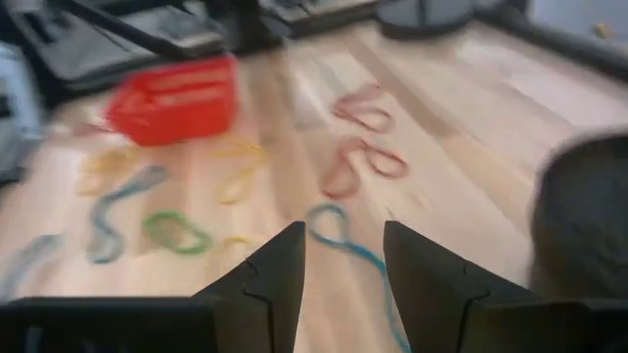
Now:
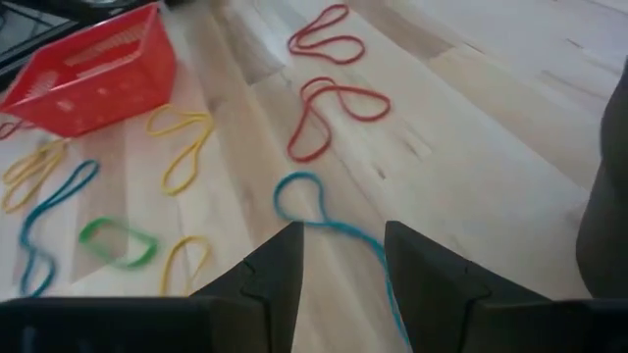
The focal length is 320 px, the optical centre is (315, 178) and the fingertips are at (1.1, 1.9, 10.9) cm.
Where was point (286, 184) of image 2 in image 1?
[318, 211]
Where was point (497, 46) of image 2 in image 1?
[493, 140]
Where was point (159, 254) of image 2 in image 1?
[210, 247]
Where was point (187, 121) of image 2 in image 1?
[244, 151]
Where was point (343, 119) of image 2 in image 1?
[368, 171]
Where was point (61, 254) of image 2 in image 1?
[126, 234]
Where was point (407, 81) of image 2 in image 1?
[422, 153]
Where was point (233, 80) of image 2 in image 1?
[283, 126]
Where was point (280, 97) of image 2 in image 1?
[320, 146]
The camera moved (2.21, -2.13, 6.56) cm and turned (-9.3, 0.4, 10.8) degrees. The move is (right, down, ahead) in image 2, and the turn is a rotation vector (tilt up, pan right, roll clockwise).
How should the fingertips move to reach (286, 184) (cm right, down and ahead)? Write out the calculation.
Match in image 1: (318, 211)
Lens distortion: small
With the camera's turn undone = (318, 211) rotated by (9.3, -0.4, -10.8) degrees = (317, 158)
Disparity in x = 317 − 286 = 31 px
Pixels from centre = 317 − 315 = 2 px
Depth = (focal length × move right − pixels from centre × move ahead) ÷ disparity = (320 × 2.21 − 2 × 6.56) ÷ 31 = (707.2 − 13.12) ÷ 31 = 694.08 ÷ 31 = 22.4 cm
Right of the camera = (x − centre x) × depth ÷ focal length = (286 − 315) × 22.4 ÷ 320 = -2.0 cm
Down from the camera = (y − centre y) × depth ÷ focal length = (184 − 178) × 22.4 ÷ 320 = 0.4 cm
From the fingertips = (right, down, depth) − fingertips = (-2.0, 0.4, 22.4) − (1.1, 1.9, 10.9) = (-3.1, -1.5, 11.5) cm
Is that point where the fingertips would close? no
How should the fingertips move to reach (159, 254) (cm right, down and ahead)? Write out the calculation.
Match in image 1: (210, 247)
Lens distortion: small
With the camera's turn undone = (210, 247) rotated by (9.3, -0.4, -10.8) degrees = (220, 212)
Disparity in x = 220 − 159 = 61 px
Pixels from centre = 220 − 315 = -95 px
Depth = (focal length × move right − pixels from centre × move ahead) ÷ disparity = (320 × 2.21 − (-95) × 6.56) ÷ 61 = (707.2 − (-623.2)) ÷ 61 = 1330.4 ÷ 61 = 21.8 cm
Right of the camera ≈ -10.8 cm
Down from the camera ≈ 5.2 cm
From the fingertips = (right, down, depth) − fingertips = (-10.8, 5.2, 21.8) − (1.1, 1.9, 10.9) = (-11.9, 3.3, 10.9) cm
Is that point where the fingertips would close? no
